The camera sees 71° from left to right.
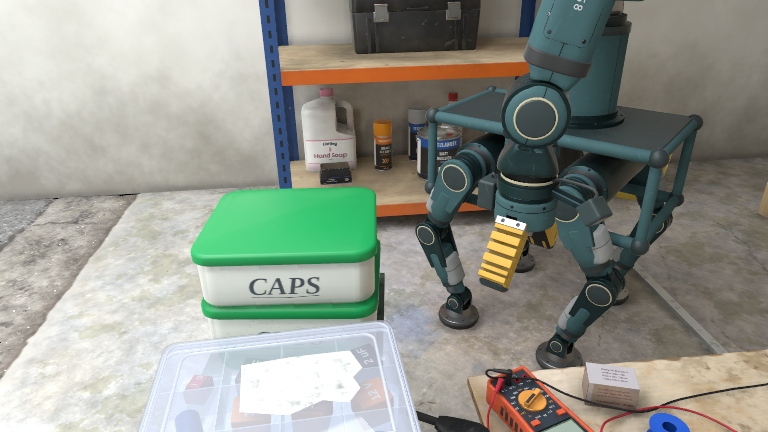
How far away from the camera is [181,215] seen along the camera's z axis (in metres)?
1.884

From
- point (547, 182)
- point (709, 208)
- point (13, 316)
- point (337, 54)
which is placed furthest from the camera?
point (709, 208)

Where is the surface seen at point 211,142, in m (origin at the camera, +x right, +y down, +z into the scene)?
(-0.640, -0.273, 2.010)

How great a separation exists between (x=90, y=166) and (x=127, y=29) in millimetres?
530

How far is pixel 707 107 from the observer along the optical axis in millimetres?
2162

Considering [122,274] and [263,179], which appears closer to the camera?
[122,274]

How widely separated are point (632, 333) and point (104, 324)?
1.274 metres

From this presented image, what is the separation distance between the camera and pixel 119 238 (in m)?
1.739

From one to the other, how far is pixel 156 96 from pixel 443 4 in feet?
3.430

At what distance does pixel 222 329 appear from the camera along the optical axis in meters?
0.678

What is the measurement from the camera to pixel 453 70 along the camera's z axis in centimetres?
153.8

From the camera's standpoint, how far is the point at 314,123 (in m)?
1.867

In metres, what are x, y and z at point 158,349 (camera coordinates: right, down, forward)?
(-0.520, 0.308, 1.248)

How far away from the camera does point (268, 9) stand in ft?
4.638

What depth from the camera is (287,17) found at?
1.849 m

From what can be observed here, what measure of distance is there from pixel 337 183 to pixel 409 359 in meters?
0.810

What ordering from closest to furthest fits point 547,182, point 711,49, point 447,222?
point 547,182 < point 447,222 < point 711,49

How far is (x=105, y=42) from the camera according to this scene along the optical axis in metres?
1.822

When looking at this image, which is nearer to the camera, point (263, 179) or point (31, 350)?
point (31, 350)

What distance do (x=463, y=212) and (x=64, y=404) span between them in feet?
4.142

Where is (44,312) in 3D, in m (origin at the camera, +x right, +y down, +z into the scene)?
(-0.874, 0.248, 1.394)

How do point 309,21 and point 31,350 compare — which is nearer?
point 31,350

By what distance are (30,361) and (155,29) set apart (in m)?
1.129
